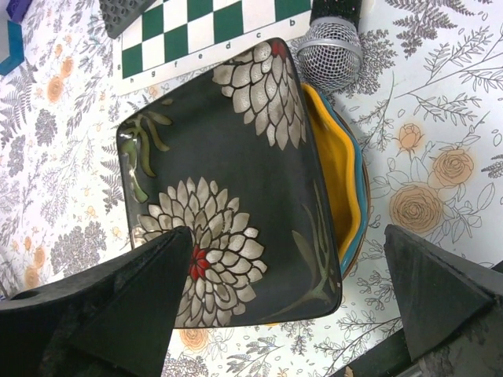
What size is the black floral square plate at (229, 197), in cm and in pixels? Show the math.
Actual size: about 19.4 cm
Edges: (197, 77), (254, 324)
Size in the image = sqrt((254 - 197)^2 + (324 - 77)^2) = 253 px
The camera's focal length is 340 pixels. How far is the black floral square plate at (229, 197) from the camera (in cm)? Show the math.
Depth = focal length * actual size / size in the image = 340 * 19.4 / 253 = 26.1 cm
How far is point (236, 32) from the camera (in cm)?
34.3
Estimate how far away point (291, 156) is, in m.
0.24
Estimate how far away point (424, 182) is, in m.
0.26
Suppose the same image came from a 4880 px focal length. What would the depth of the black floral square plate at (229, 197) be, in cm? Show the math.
Depth = focal length * actual size / size in the image = 4880 * 19.4 / 253 = 374.2 cm
